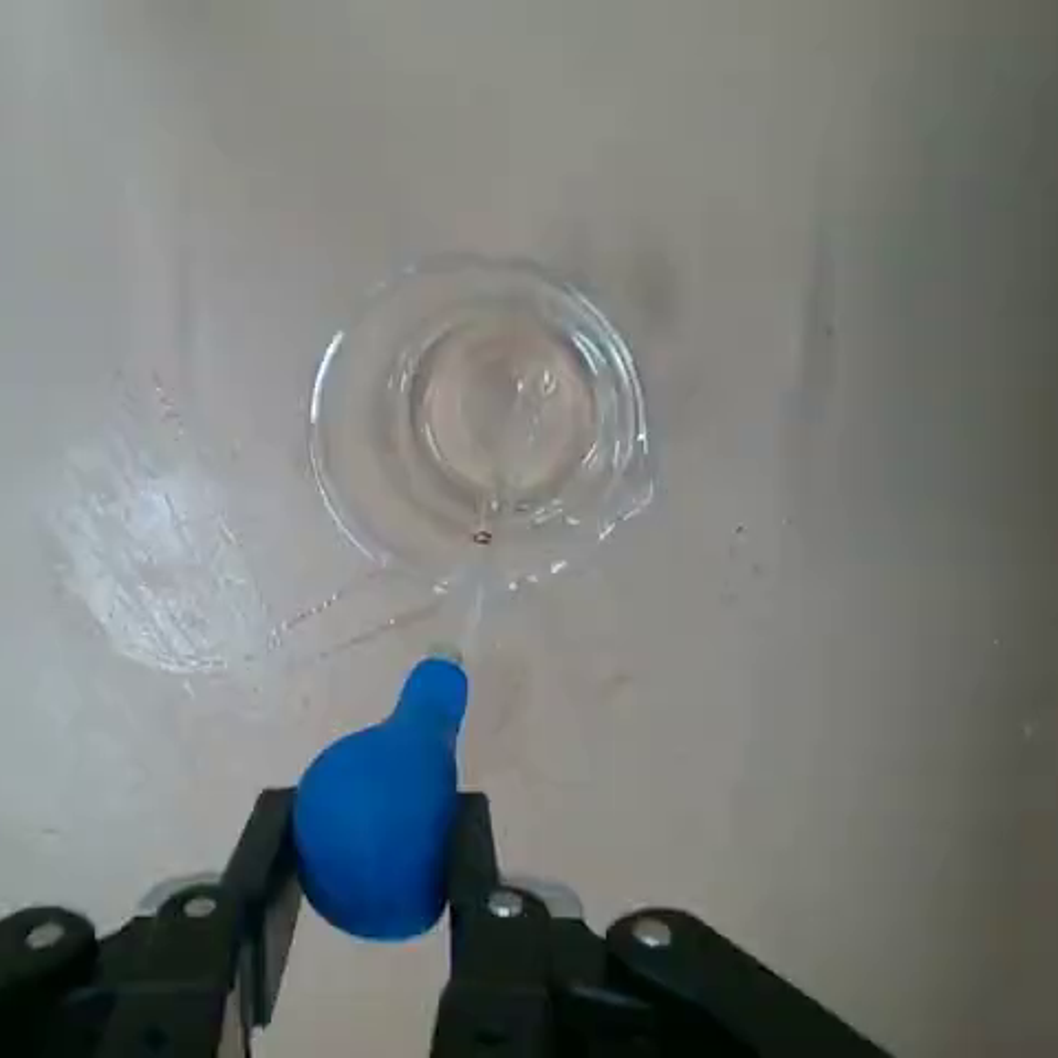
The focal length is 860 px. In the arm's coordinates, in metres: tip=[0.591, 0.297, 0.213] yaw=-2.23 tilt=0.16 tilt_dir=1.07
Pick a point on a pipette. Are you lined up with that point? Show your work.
Pipette: pixel (380, 810)
Spot straight below the gripper: (377, 831)
Error right in the picture ≈ 0.005 m
Error up in the picture ≈ 0.014 m
Picture right, in the arm's axes = (cos(yaw), sin(yaw)) = (cos(-2.23), sin(-2.23)) = (-0.612, -0.790)
Picture up, in the arm's axes = (-sin(yaw), cos(yaw)) = (0.790, -0.612)
Move = error right × picture right + error up × picture up = 0.005 × (-0.612, -0.790) + 0.014 × (0.790, -0.612) = (0.008, -0.013) m
Goal = tip + move = (0.591, 0.297) + (0.008, -0.013) = (0.599, 0.284) m
Length of the move = √(0.008² + (-0.013)²) = 0.015 m
Lined up (within 0.02 m)? 0.015 < 0.02, so yes
